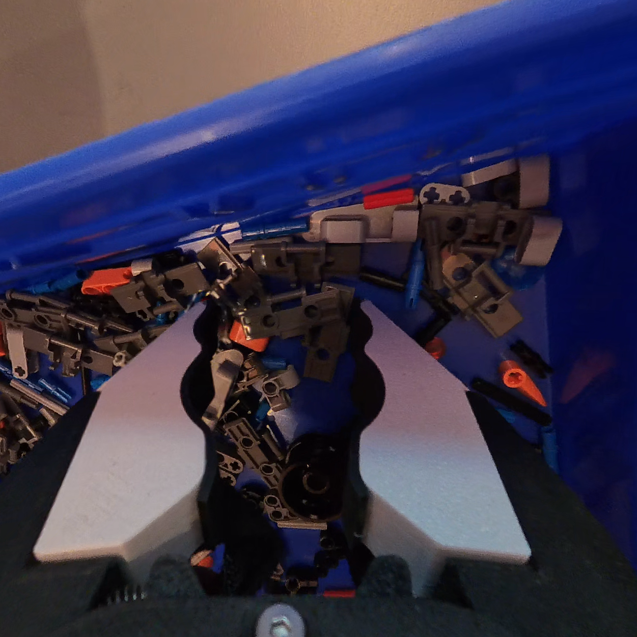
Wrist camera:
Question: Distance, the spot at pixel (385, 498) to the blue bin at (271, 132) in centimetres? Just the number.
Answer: 5.7

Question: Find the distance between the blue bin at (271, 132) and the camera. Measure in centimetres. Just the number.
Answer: 4.9

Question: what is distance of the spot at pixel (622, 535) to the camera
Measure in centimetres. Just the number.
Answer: 12.8

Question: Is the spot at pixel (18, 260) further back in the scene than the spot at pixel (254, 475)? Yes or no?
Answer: no

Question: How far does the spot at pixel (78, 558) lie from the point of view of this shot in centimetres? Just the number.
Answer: 5.5

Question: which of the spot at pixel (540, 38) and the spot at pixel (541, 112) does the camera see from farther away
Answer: spot at pixel (541, 112)

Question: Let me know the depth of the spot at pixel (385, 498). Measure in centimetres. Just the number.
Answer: 6.8

